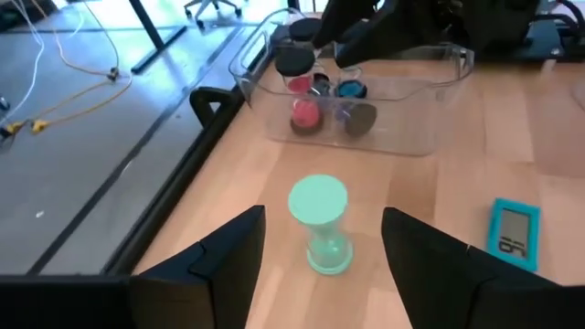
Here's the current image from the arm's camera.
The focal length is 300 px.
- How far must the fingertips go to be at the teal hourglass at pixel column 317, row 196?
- about 10.8 cm
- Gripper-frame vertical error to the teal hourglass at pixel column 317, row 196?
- down by 3.9 cm
